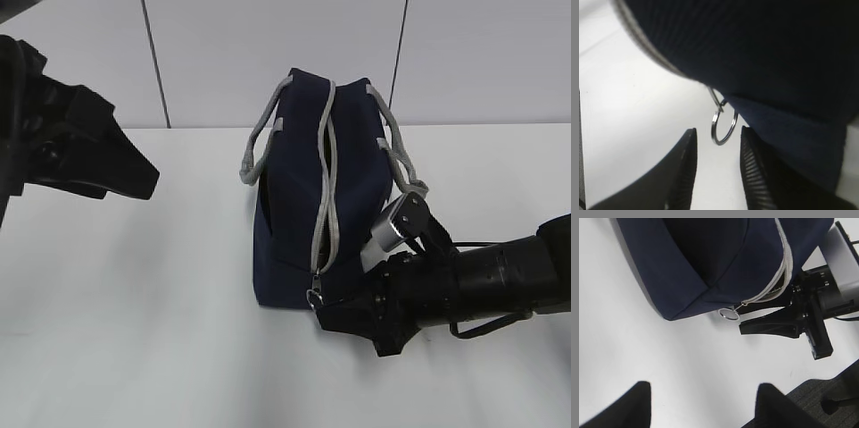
Question: Q: in the gripper's own frame, how should the end effector translate to align with the bag at (707,257)? Measure in metres. Use signs: + is right and up.
Answer: +0.002, +0.056

Question: Forward distance along the tool axis, fingertips to the bag at (707,257)? Measure in metres.
Answer: 0.153

